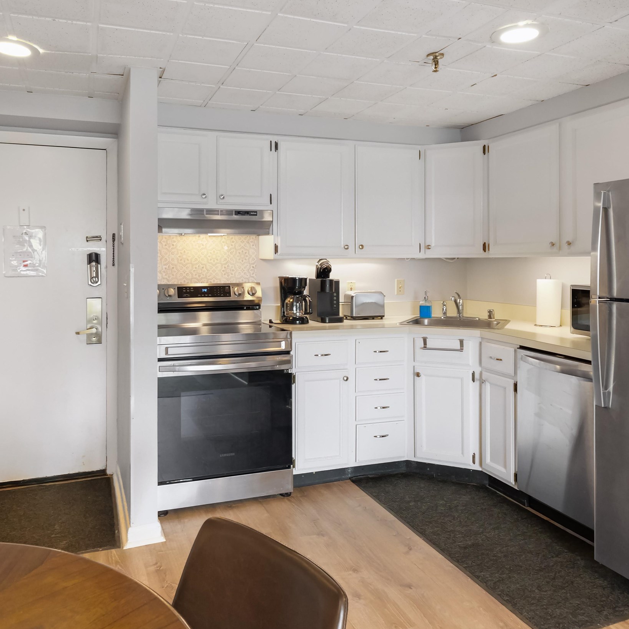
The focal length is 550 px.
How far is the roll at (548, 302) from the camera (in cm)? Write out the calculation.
Edge pixels: (549, 278), (548, 326)
Physical size ≈ 29.1 cm
Apparent size = sqrt((549 - 548)^2 + (326 - 278)^2) = 48 px
Depth = focal length * physical size / apparent size = 550 * 29.1 / 48 = 333.4 cm
